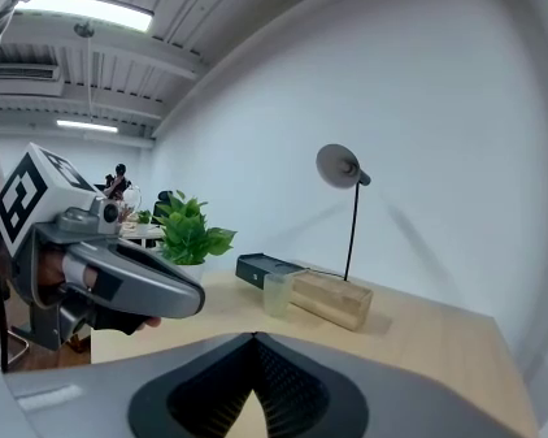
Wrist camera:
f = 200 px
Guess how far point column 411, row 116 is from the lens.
75.4 cm
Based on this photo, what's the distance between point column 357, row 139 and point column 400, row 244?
53.4 cm
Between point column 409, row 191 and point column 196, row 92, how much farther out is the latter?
141.9 cm
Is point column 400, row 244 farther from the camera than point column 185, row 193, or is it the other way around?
point column 185, row 193
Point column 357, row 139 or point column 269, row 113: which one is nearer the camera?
point column 357, row 139
